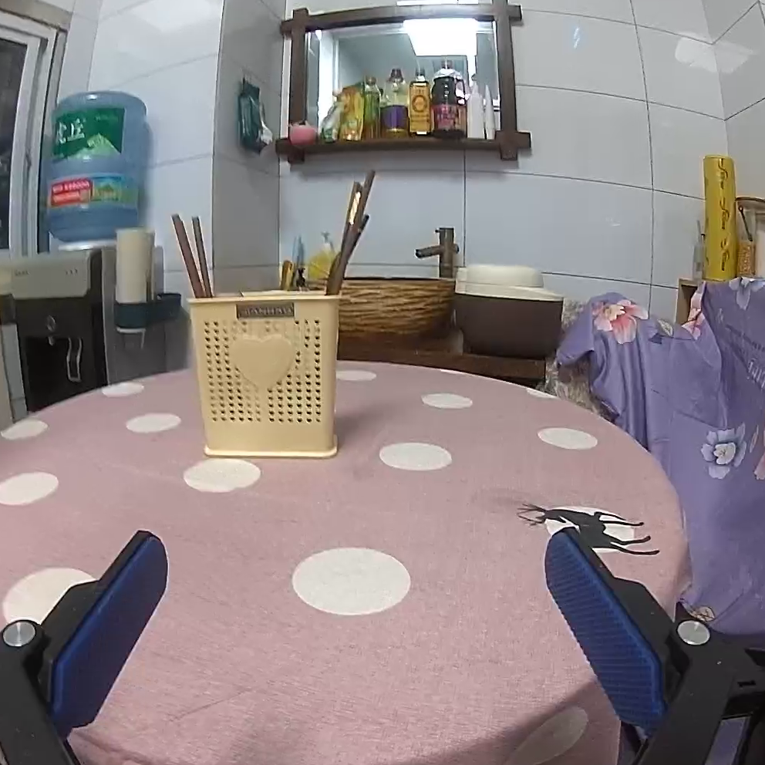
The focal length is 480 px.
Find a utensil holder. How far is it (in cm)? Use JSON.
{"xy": [267, 350], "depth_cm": 42.5}
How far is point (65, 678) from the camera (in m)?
0.056
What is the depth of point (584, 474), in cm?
41.2
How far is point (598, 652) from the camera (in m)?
0.076
